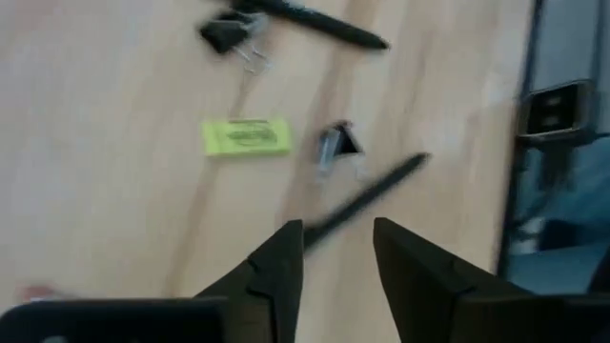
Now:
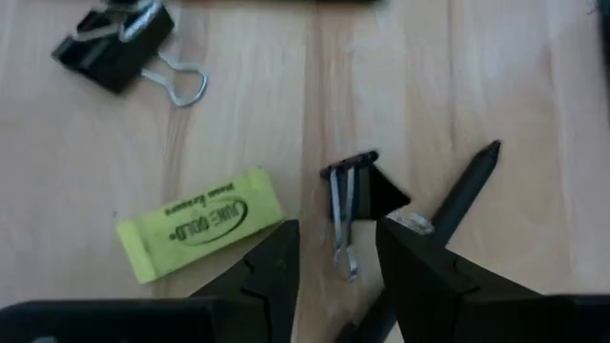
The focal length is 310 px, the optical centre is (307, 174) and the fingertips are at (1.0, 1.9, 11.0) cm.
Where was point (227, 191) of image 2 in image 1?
[265, 124]
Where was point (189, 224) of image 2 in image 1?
[241, 132]
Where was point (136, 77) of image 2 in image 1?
[233, 50]
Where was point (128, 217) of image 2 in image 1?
[208, 120]
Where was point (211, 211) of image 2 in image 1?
[254, 130]
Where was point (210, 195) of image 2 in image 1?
[255, 122]
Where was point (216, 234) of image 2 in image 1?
[254, 143]
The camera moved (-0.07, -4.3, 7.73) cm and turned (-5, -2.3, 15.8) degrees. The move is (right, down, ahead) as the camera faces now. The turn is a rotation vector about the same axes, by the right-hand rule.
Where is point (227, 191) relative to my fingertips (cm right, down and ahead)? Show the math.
Same point in image 1: (265, 124)
Lens distortion: small
Without the rotation = (265, 124) rotated by (5, 2.3, -15.8) degrees = (261, 108)
Parallax in y = 108 - 191 = -83 px
Pixels from centre = 108 - 174 = -66 px
Depth = (focal length * move down - pixels from centre * move ahead) / parallax = (310 * (-4.3) - (-66) * 7.73) / (-83) = (-1333 - (-510.18)) / (-83) = -822.82 / (-83) = 9.9 cm
Right of the camera = (x - centre x) * depth / focal length = (227 - 307) * 9.9 / 310 = -2.6 cm
Down from the camera = (y - centre y) * depth / focal length = (191 - 174) * 9.9 / 310 = 0.5 cm
From the fingertips = (right, down, depth) - fingertips = (-2.6, 0.5, 9.9) - (1.0, 1.9, 11.0) = (-3.6, -1.4, -1.1) cm
Would closing now pinch that exact spot? maybe
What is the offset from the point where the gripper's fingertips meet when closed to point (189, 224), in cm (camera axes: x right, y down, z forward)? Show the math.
Same point in image 1: (241, 132)
Lens distortion: small
Without the rotation = (241, 132) rotated by (5, 2.3, -15.8) degrees = (240, 123)
Parallax in y = 123 - 224 = -101 px
Pixels from centre = 123 - 174 = -51 px
Depth = (focal length * move down - pixels from centre * move ahead) / parallax = (310 * (-4.3) - (-51) * 7.73) / (-101) = (-1333 - (-394.23)) / (-101) = -938.77 / (-101) = 9.3 cm
Right of the camera = (x - centre x) * depth / focal length = (189 - 307) * 9.3 / 310 = -3.5 cm
Down from the camera = (y - centre y) * depth / focal length = (224 - 174) * 9.3 / 310 = 1.5 cm
From the fingertips = (right, down, depth) - fingertips = (-3.5, 1.5, 9.3) - (1.0, 1.9, 11.0) = (-4.5, -0.4, -1.7) cm
Would closing now pinch that exact spot? maybe
